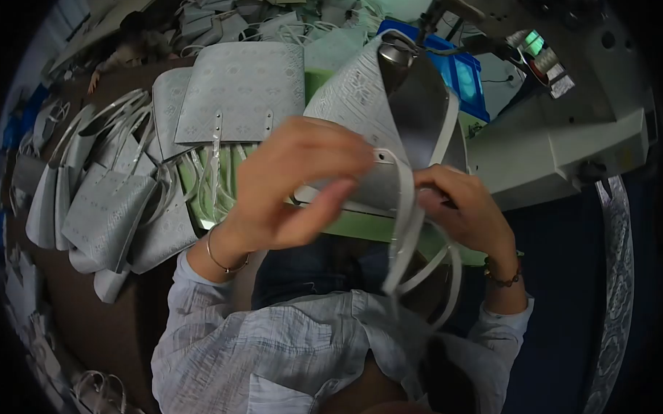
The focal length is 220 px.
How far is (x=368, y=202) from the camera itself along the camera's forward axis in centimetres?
40.9

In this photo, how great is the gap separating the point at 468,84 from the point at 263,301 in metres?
1.142

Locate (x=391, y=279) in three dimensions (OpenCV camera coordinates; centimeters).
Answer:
(7.2, 8.7, 25.1)

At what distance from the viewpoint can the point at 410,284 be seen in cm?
30.0

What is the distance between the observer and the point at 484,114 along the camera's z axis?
74.9 cm

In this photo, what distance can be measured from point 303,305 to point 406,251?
0.473 ft

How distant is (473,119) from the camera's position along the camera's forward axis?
0.691m

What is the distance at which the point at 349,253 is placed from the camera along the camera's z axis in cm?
67.9

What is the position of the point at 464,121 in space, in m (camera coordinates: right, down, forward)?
(0.509, -0.326, 0.703)

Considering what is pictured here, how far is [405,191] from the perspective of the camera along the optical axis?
0.699 feet

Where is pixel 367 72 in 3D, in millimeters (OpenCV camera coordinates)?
(35, -131, 189)

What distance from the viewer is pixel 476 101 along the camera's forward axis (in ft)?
2.486

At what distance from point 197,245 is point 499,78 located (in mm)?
1569

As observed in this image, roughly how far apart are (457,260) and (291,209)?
253 millimetres

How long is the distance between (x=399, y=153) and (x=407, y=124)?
210 millimetres

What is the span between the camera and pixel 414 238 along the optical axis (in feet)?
0.782

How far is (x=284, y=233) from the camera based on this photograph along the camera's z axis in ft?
0.492
